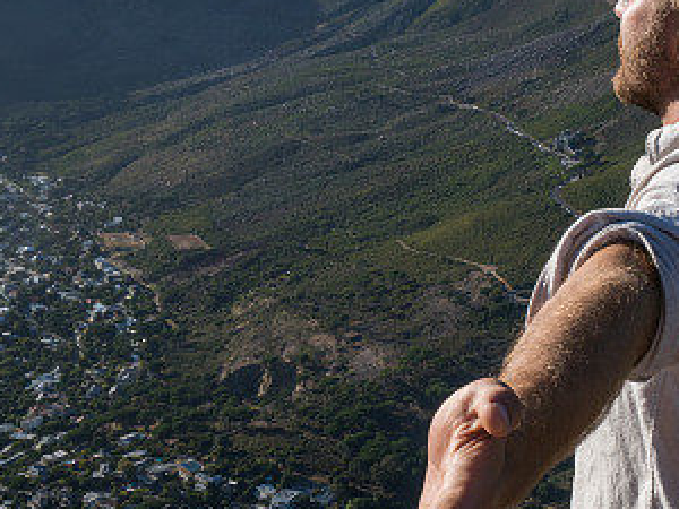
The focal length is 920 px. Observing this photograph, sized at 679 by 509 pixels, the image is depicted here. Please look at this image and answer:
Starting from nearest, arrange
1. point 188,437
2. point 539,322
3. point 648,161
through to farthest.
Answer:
point 539,322 → point 648,161 → point 188,437

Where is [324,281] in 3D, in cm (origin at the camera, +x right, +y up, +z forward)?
(-89, -176, 6892)

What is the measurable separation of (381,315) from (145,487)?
66.7 feet

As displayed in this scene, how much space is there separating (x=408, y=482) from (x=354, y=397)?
8.03 metres

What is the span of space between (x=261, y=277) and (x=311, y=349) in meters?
14.1

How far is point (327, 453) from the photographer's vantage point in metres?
48.7

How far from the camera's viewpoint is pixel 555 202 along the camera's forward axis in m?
70.9

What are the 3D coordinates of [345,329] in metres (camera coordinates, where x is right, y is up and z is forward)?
(0.56, -4.64, 61.43)

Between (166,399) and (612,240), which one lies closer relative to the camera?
(612,240)

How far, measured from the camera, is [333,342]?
60.1m

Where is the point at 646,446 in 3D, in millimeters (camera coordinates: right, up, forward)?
(794, -486, 2396)

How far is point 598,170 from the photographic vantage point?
7587 centimetres

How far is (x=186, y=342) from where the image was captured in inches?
2579

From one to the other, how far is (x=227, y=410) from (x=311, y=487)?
10.1 meters

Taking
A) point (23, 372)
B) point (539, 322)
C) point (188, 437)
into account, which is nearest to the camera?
point (539, 322)

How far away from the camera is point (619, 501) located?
2520 millimetres

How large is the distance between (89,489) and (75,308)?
27.3 meters

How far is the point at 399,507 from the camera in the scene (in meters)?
44.8

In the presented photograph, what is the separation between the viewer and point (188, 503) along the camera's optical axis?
4578 cm

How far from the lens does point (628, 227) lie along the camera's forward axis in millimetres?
1975

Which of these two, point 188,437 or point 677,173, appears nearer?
point 677,173

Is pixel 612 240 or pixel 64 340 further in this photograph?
pixel 64 340

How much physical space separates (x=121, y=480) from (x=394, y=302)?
73.0 feet
